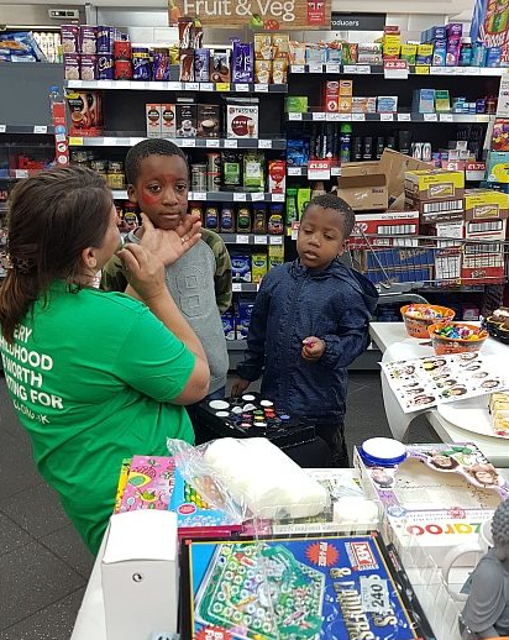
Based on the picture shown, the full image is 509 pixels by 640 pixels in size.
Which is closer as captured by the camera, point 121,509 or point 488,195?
point 121,509

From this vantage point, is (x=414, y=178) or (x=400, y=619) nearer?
(x=400, y=619)

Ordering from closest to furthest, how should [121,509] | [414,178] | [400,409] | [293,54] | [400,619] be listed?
[400,619], [121,509], [400,409], [414,178], [293,54]

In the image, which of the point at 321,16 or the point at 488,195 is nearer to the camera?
the point at 488,195

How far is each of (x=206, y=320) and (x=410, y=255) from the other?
1889 millimetres

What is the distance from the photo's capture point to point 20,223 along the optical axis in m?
1.25

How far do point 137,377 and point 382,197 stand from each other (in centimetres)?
250

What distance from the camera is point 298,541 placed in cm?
101

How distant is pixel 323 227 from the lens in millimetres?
2195

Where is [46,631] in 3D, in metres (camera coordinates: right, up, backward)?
(-0.73, -1.10, -2.09)

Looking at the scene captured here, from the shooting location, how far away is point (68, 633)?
208cm

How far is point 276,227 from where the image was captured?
4297 mm

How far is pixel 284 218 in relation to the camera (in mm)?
4356

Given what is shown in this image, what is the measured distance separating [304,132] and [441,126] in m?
1.06

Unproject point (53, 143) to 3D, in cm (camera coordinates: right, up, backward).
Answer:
(-142, 124, -424)

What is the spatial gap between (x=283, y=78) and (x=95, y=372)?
129 inches

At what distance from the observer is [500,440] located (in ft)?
5.28

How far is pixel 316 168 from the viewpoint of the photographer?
411cm

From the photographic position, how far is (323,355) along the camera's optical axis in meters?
2.13

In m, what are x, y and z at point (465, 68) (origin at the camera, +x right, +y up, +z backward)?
(1.39, 1.67, -4.11)

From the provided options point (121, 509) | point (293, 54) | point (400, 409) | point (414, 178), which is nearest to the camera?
point (121, 509)

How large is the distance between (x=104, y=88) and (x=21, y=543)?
2.84 metres

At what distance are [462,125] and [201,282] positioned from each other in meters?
3.34
